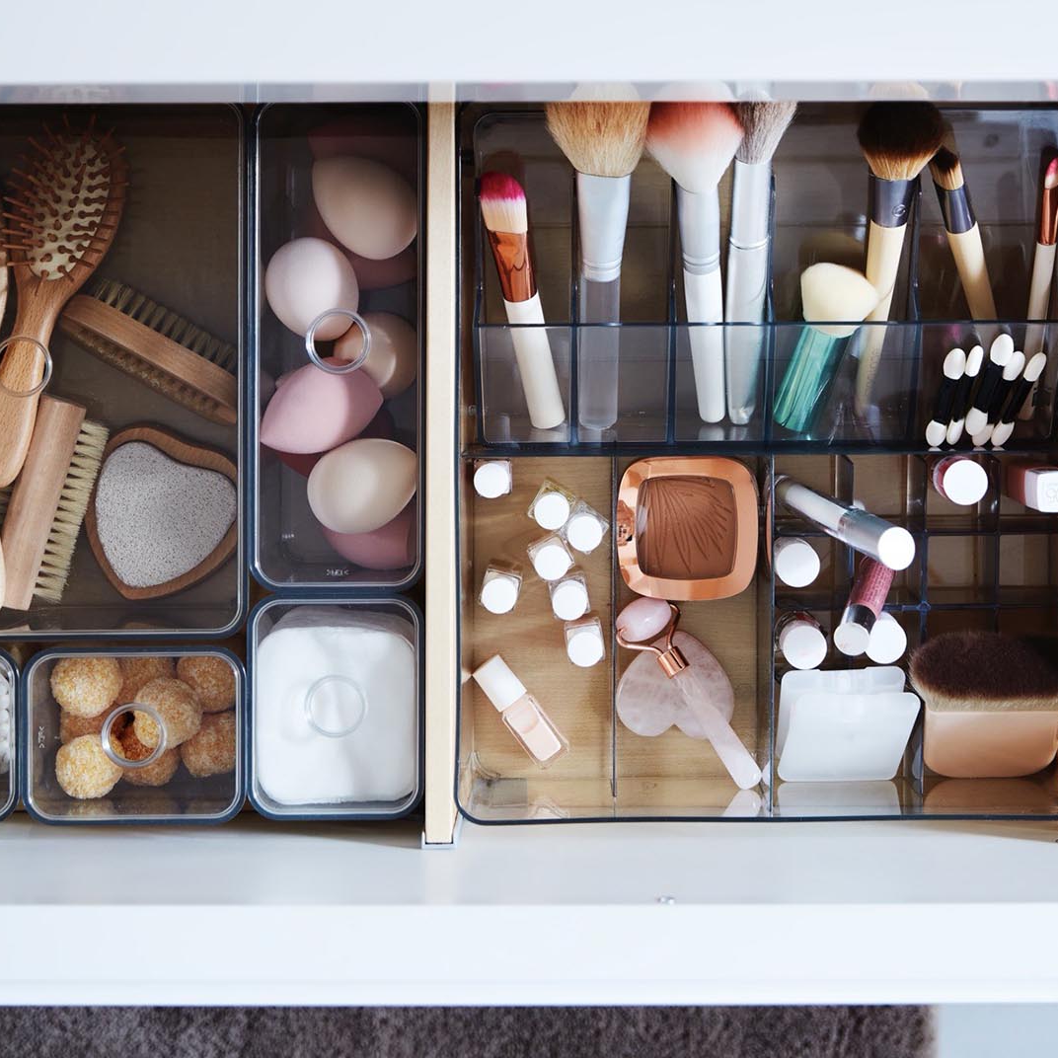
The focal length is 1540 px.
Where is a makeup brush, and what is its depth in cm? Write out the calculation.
Location: (600, 233)
Edges: (597, 428), (600, 103)
Span in the image = √((600 − 597)² + (428 − 103)²) = 325 px
Actual span ≈ 14.1 cm
Distance from the camera = focal length × actual span ÷ span in the image = 1540 × 14.1 ÷ 325 = 66.8 cm
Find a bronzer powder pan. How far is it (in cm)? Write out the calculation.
Location: (687, 528)
Edges: (676, 598), (699, 459)
Span in the image = √((699 − 676)² + (598 − 459)²) = 141 px
Actual span ≈ 6.8 cm
Distance from the camera = focal length × actual span ÷ span in the image = 1540 × 6.8 ÷ 141 = 74.3 cm
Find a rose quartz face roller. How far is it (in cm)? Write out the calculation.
Location: (677, 686)
Edges: (623, 609), (749, 788)
Span in the image = √((749 − 623)² + (788 − 609)²) = 219 px
Actual span ≈ 10.8 cm
Distance from the camera = focal length × actual span ÷ span in the image = 1540 × 10.8 ÷ 219 = 75.9 cm
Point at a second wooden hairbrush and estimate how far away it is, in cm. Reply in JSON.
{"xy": [45, 277], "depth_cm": 71.4}
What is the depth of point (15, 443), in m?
0.71
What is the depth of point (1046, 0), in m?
0.53
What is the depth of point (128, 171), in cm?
71.9
